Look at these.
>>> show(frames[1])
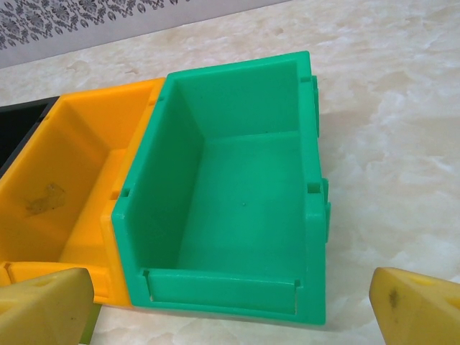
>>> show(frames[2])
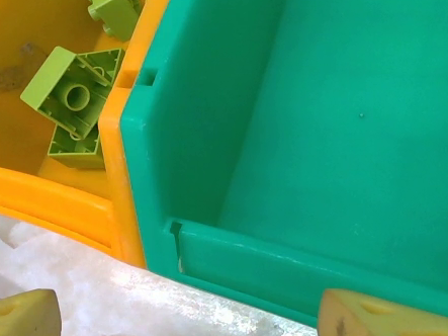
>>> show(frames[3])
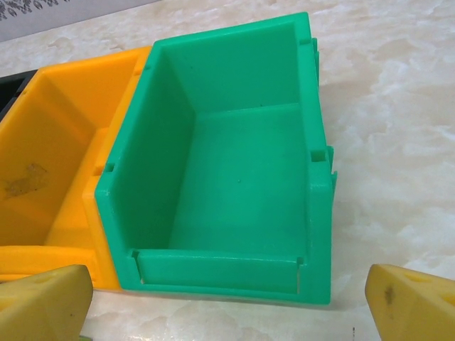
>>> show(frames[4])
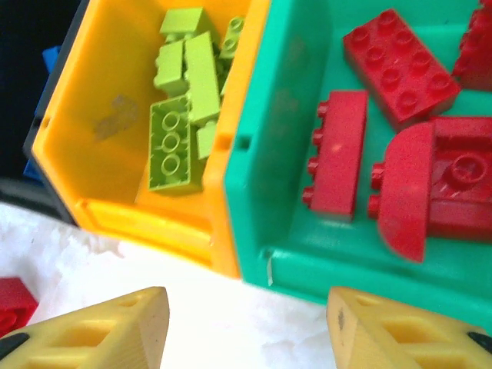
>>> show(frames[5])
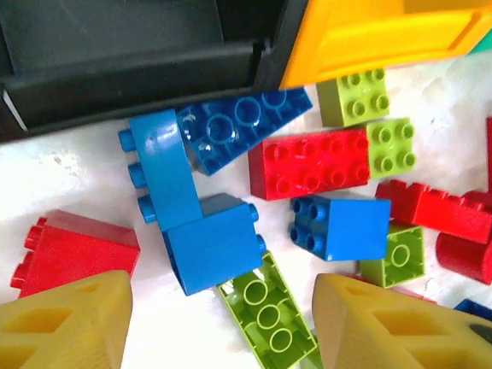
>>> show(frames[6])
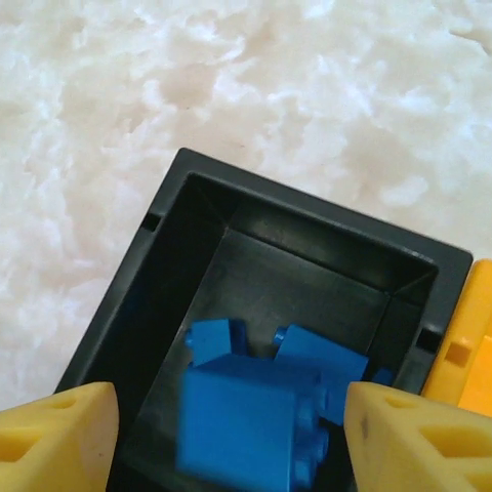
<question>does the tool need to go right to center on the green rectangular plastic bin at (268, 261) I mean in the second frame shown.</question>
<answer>Yes</answer>
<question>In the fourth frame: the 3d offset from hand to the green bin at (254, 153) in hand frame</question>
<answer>Right 3 mm; up 34 mm; forward 40 mm</answer>
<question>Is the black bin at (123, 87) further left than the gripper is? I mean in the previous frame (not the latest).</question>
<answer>Yes</answer>
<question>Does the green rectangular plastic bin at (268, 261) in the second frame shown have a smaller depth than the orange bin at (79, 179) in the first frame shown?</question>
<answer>Yes</answer>
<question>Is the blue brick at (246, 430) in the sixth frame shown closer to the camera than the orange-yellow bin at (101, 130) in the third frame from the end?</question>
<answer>Yes</answer>
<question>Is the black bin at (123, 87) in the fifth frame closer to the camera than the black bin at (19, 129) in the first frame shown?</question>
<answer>Yes</answer>
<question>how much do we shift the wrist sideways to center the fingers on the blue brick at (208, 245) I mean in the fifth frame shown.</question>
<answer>Left 6 mm</answer>
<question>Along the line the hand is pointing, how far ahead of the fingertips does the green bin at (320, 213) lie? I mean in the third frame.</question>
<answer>36 mm</answer>
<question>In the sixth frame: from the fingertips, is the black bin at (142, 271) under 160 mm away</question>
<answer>Yes</answer>
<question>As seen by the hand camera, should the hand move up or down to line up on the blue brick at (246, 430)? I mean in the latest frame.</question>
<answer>Down</answer>
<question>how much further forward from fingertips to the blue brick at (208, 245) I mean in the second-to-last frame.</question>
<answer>48 mm</answer>
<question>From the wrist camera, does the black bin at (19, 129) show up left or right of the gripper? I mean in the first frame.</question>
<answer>Left</answer>
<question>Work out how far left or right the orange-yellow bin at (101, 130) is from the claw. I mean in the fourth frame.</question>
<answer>Left 93 mm</answer>
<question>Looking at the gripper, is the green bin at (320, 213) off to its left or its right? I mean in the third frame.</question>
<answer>Right</answer>
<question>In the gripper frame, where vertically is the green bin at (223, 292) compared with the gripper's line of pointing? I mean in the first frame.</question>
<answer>Down 59 mm</answer>
